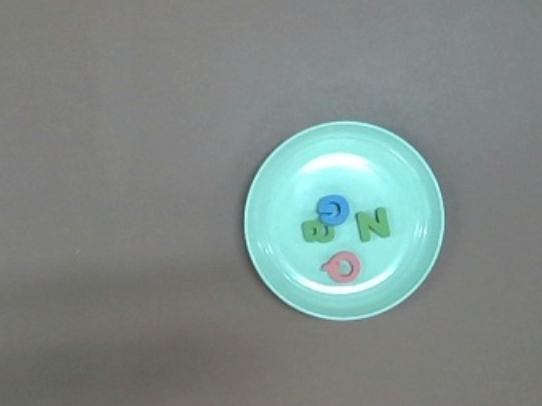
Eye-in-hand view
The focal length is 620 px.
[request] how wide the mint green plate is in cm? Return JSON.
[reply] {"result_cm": 19.7}
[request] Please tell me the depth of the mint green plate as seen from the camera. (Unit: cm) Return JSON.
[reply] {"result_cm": 63.1}
